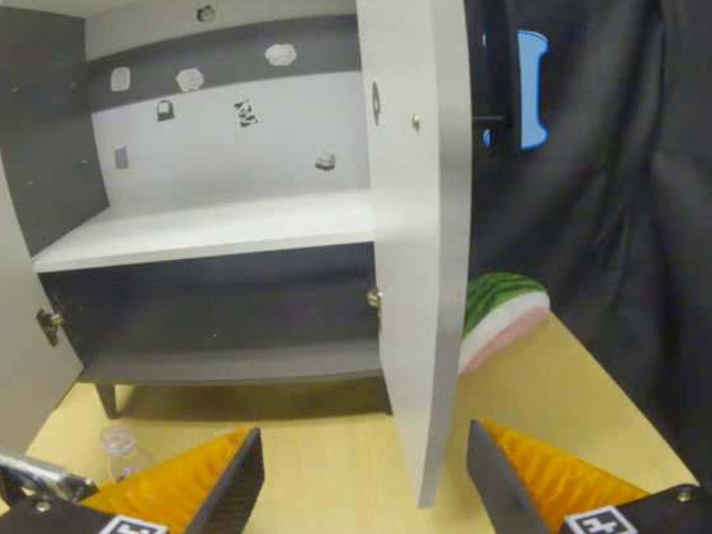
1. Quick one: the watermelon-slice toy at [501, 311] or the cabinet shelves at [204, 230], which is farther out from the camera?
The farther one is the watermelon-slice toy.
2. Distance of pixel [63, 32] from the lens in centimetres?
Pixel [63, 32] sits about 42.9 centimetres away.
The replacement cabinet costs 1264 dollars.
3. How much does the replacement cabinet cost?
1264 dollars.
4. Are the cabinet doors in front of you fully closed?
No, the cabinet doors are open.
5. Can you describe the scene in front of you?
A small white and grey cabinet stands open on a light wooden surface, with its shelves empty and some small stickers or patches on its back panel. A plush-looking watermelon slice lies to the right behind the open door, and a clear plastic bottle is at the lower left. Dark fabric hangs in the background, and my orange-padded gripper fingers show at the bottom.
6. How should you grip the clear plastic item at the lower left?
Grip it gently around its sides, since thin plastic can crush easily.
